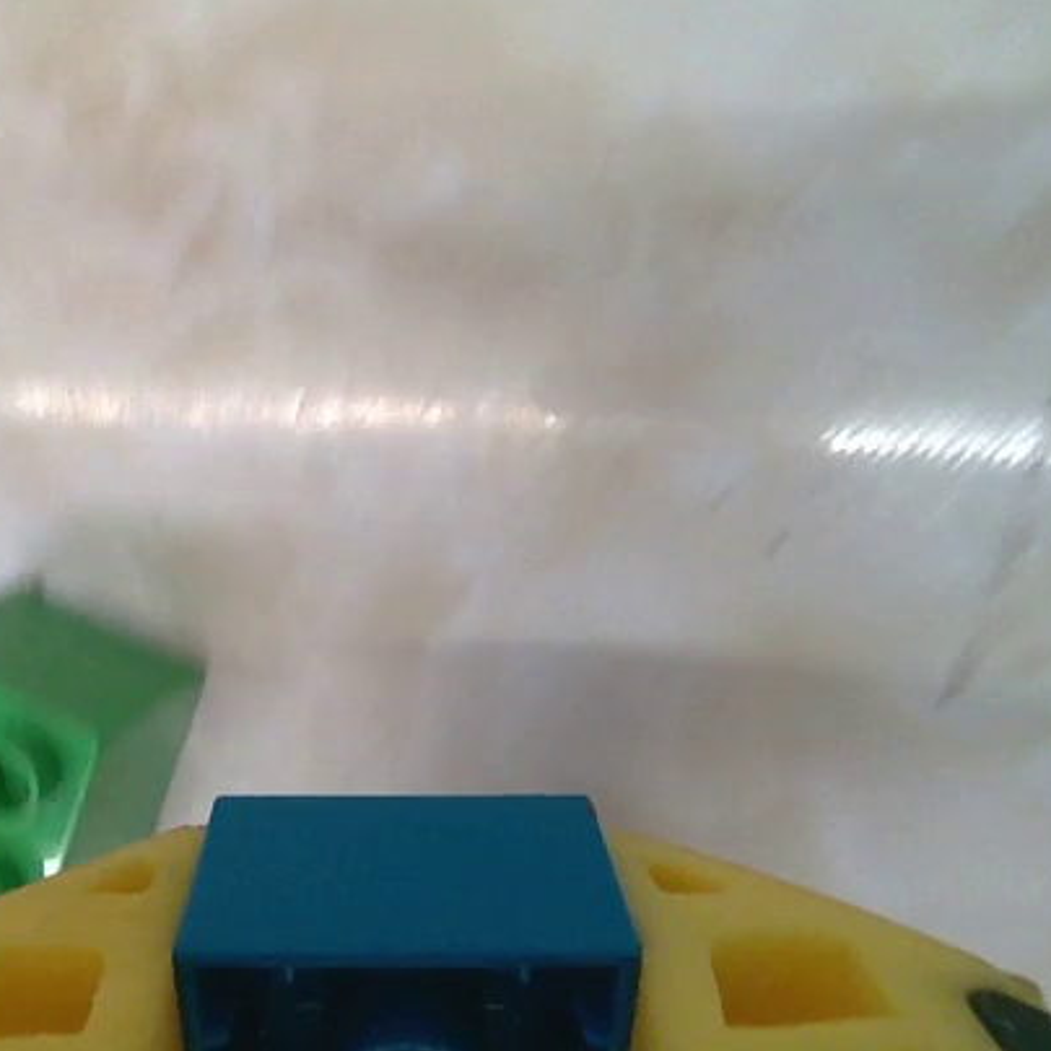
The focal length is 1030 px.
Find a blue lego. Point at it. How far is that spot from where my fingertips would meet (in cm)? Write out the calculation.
Where the fingertips would meet: pixel (386, 887), depth: about 9.3 cm
Blue lego: pixel (426, 956), depth: about 6.6 cm
Forward = object depth - fingertip depth = 6.6 - 9.3 = -2.7 cm
Right of the fingertips: about 0.2 cm
Down from the fingertips: about -0.6 cm
Straight-line distance = sqrt(forward^2 + right^2 + down^2) = sqrt((-2.7)^2 + 0.2^2 + (-0.6)^2) = 2.8 cm
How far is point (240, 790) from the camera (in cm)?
14.1
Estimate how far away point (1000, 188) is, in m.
0.11
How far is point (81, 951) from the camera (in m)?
0.07
